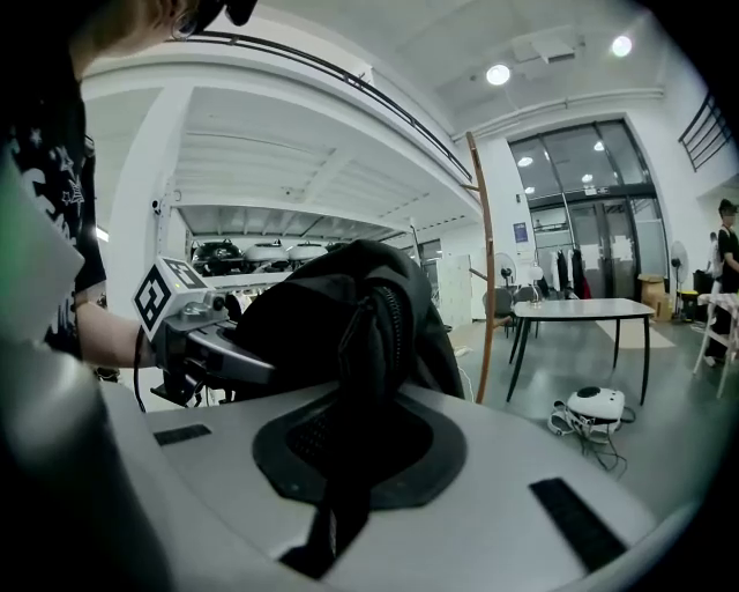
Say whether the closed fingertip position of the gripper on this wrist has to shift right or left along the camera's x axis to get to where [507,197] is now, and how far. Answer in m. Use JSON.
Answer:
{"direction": "right", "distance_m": 3.453}

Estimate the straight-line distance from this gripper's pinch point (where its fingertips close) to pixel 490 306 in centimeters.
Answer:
78.7

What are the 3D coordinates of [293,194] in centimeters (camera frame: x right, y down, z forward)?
(-125.8, -160.7, 250.4)

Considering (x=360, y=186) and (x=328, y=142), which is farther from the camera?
(x=360, y=186)

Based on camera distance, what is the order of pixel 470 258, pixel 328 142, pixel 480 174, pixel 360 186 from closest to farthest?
pixel 480 174, pixel 328 142, pixel 360 186, pixel 470 258

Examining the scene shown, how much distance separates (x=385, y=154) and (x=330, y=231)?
110.9cm

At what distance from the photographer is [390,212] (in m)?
3.754

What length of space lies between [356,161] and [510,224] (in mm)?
3990

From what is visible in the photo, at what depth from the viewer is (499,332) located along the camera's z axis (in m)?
2.747

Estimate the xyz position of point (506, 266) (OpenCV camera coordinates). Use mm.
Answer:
(2847, -555, 3106)

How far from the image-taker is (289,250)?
3.832 ft

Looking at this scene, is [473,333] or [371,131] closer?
[371,131]

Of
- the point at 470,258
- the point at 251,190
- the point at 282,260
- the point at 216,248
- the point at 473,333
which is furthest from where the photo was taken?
the point at 470,258

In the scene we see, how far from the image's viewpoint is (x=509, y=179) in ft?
10.639

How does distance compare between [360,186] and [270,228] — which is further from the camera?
[360,186]

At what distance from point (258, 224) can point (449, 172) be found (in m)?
2.799

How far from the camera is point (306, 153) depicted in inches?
66.54

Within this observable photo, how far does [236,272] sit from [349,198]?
103.41 inches

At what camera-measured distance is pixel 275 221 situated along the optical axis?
1159 mm

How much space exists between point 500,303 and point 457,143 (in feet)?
15.934

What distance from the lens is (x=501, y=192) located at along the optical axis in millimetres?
3475

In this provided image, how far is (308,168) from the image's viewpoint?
1973 millimetres

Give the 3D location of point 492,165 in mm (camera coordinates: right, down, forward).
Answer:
(3222, -3363, 3447)

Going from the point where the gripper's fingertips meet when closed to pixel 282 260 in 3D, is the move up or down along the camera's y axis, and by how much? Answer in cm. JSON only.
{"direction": "up", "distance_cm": 25.9}

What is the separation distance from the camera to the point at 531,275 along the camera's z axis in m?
3.297

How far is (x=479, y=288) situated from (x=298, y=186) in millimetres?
4497

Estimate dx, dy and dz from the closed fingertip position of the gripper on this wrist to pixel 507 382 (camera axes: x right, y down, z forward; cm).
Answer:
(138.1, 84.4, 126.8)
